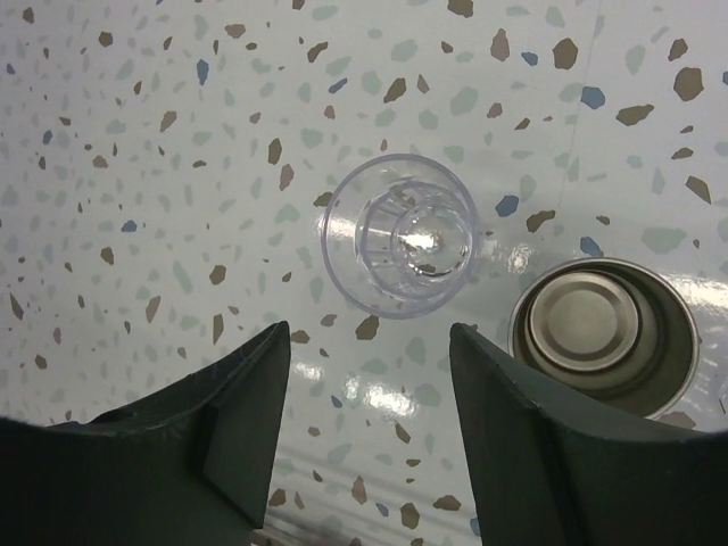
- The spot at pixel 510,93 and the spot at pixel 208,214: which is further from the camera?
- the spot at pixel 208,214
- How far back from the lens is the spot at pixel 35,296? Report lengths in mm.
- 458 mm
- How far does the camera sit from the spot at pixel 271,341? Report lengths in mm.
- 123 mm
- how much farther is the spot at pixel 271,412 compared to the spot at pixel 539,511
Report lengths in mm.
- 50 mm
